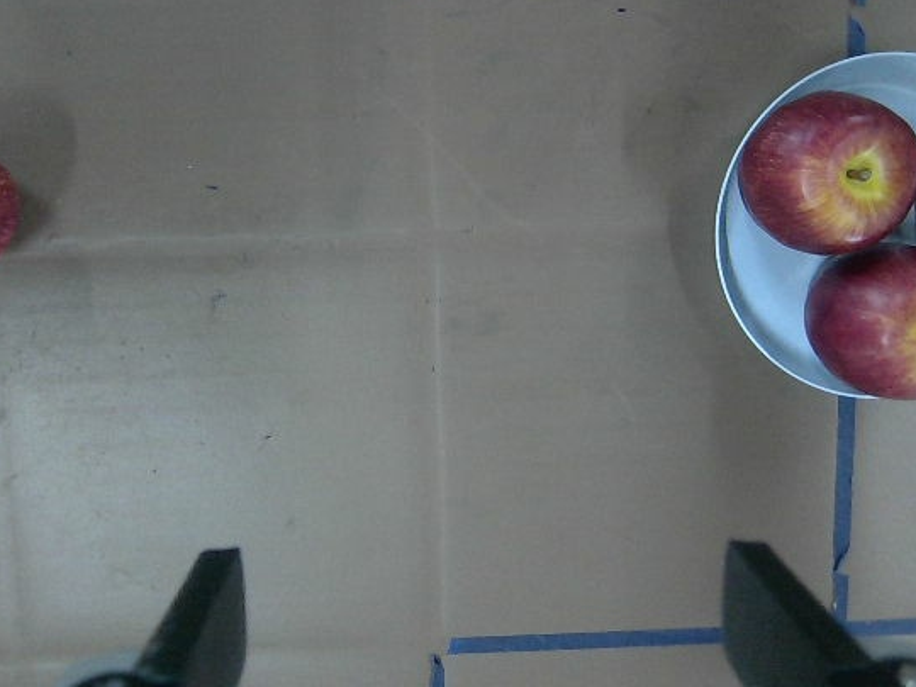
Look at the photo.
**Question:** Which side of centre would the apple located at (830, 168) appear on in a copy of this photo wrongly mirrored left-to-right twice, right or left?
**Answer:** right

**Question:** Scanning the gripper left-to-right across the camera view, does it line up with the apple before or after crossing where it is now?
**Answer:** after

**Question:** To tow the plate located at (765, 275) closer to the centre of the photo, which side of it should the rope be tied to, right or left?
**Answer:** left

